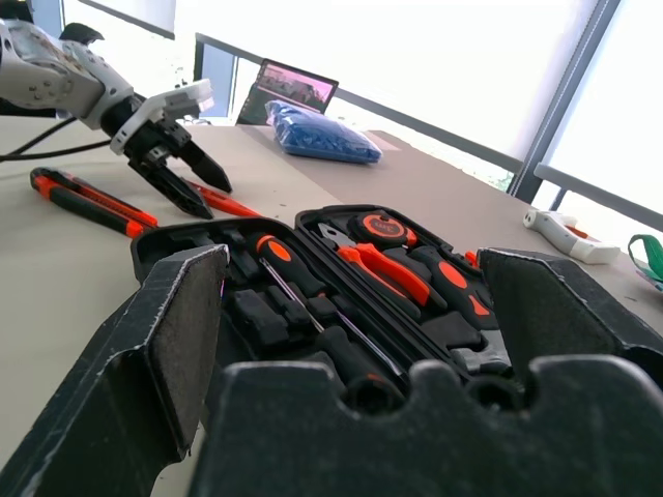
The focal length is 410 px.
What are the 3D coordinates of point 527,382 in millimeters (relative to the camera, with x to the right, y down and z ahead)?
(26, 18, 52)

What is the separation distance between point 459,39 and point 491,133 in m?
0.223

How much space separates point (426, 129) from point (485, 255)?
94.7 centimetres

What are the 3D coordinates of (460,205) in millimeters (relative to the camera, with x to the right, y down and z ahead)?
(213, -65, 649)

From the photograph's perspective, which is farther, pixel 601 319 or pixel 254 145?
pixel 254 145

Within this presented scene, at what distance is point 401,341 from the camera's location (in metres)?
0.279

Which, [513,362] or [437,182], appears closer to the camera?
[513,362]

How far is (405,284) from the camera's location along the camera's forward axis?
34.6 centimetres

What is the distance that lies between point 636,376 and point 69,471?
71mm

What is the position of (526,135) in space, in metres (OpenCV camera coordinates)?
(0.415, -0.231, 0.841)

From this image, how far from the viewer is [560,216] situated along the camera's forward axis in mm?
600

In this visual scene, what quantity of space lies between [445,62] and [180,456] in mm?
1020

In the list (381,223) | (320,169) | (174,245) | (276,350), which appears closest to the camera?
(276,350)

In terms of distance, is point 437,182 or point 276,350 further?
point 437,182

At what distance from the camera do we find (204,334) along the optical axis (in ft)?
0.272

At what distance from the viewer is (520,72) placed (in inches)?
32.79

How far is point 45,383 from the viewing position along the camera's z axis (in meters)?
0.217

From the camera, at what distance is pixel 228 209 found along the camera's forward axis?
0.430 metres

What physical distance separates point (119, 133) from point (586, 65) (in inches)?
32.62

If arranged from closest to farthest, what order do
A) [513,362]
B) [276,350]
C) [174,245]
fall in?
[513,362]
[276,350]
[174,245]

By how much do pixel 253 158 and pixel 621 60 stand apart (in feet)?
2.243

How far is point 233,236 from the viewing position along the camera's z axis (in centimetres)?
35.5

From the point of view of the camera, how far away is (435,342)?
0.913 feet
